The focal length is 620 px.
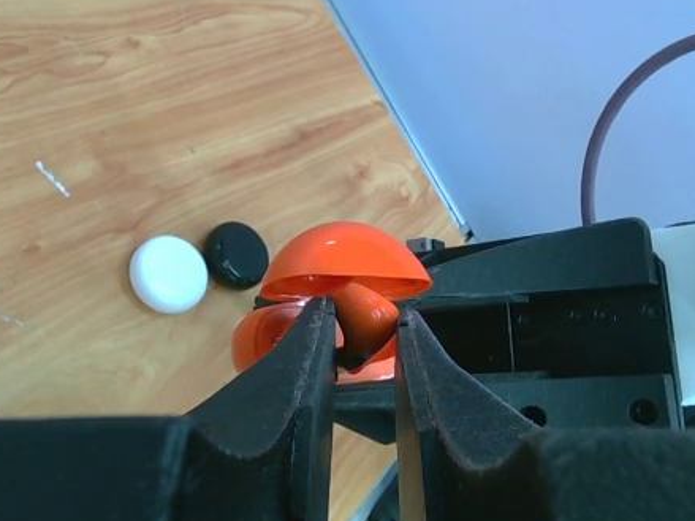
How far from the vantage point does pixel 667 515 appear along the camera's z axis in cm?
3.1

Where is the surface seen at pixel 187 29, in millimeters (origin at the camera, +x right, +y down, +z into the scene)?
(-128, -185, 492)

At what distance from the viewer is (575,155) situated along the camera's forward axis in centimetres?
67.3

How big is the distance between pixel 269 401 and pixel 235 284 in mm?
340

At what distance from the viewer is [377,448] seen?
48.0cm

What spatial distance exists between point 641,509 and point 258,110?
0.514 m

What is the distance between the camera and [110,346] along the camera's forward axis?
36.0cm

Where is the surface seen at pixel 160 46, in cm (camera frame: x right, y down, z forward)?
(-14.1, -16.1, 46.6)

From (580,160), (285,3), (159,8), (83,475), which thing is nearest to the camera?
(83,475)

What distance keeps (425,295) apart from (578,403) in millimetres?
56

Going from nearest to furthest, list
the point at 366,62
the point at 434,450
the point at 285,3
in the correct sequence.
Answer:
the point at 434,450 < the point at 285,3 < the point at 366,62

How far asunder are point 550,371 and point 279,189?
333 mm

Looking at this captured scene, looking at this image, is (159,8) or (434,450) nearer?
(434,450)

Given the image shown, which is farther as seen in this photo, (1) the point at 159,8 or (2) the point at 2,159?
(1) the point at 159,8

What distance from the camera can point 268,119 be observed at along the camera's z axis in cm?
52.2

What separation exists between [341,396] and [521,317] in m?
0.077

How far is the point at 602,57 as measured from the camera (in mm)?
617

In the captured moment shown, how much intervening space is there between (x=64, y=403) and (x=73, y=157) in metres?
0.150

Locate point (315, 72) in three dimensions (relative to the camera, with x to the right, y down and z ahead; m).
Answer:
(-0.030, -0.182, 0.595)

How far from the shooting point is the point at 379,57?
745 mm

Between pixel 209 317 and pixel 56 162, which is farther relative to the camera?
pixel 209 317

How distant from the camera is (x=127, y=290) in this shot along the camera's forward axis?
0.379 meters

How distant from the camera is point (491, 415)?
8.4cm
